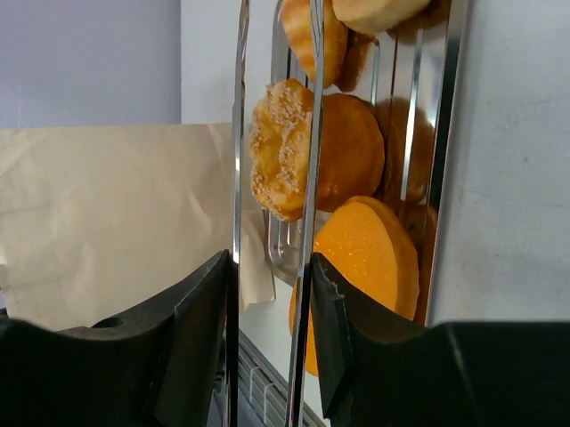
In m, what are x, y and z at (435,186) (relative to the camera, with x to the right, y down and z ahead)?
(0.111, -0.024, 0.256)

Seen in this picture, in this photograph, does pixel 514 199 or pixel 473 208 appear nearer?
pixel 514 199

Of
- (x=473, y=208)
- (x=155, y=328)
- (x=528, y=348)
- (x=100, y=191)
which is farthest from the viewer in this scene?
(x=100, y=191)

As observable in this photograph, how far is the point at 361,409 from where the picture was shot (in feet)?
0.211

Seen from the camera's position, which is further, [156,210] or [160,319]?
[156,210]

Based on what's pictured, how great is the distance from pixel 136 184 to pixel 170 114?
1.758 feet

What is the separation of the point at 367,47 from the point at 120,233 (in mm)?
317

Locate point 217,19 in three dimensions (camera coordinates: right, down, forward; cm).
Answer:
(-11.9, -35.3, 61.1)

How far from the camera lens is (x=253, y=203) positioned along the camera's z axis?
0.483 meters

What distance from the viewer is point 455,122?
9.63 inches

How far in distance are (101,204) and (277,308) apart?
0.257 m

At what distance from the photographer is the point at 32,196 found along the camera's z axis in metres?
0.354

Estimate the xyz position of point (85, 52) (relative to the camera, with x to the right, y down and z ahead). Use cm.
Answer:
(-44.1, -36.6, 75.9)

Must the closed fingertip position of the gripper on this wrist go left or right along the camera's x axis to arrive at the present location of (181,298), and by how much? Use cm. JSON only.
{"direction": "left", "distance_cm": 2.1}

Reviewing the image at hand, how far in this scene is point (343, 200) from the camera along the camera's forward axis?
0.976ft

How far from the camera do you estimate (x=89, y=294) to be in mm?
370

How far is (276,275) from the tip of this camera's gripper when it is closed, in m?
0.328

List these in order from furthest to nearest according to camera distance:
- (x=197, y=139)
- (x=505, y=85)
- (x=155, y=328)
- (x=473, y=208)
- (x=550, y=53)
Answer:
(x=197, y=139) > (x=473, y=208) > (x=505, y=85) > (x=550, y=53) > (x=155, y=328)

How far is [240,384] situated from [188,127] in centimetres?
45.2

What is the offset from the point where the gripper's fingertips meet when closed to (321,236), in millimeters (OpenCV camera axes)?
(36, -3, 133)

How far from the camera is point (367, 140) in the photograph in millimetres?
291

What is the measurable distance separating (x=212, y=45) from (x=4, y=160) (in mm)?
417

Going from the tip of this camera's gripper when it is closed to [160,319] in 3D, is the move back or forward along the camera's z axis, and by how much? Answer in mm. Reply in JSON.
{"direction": "back", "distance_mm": 74}

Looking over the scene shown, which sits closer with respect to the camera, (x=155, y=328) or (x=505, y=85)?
(x=155, y=328)

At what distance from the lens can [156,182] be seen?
0.412 m

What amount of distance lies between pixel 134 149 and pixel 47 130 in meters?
0.089

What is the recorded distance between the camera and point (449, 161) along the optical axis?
0.821 feet
